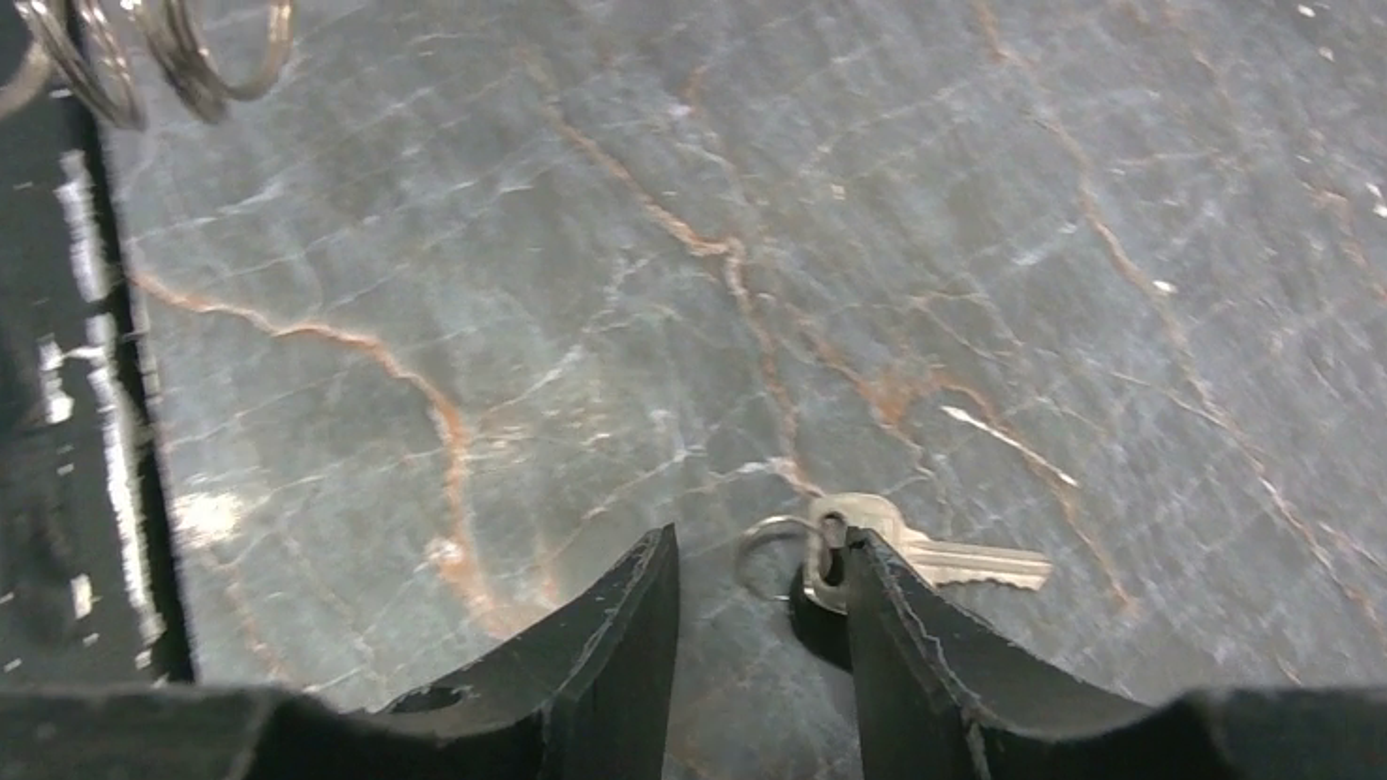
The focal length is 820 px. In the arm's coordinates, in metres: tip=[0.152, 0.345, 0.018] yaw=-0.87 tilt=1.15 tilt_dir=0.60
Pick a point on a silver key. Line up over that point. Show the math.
Silver key: at (948, 562)
Where the gripper would land: (751, 552)
Gap right in the image ~ 0.041 m
Gap up in the image ~ -0.002 m
Image right, in the arm's axes = (cos(yaw), sin(yaw)) = (cos(-0.87), sin(-0.87)) = (0.645, -0.764)
Image up, in the arm's axes = (-sin(yaw), cos(yaw)) = (0.764, 0.645)
Move = gap right * image right + gap up * image up = 0.041 * (0.645, -0.764) + (-0.002) * (0.764, 0.645) = (0.025, -0.033) m
New position = tip + move = (0.152, 0.345) + (0.025, -0.033) = (0.177, 0.312) m
Distance to move = sqrt(0.025**2 + (-0.033)**2) = 0.041 m
Already lined up (within 0.02 m)? 0.041 >= 0.02, so no
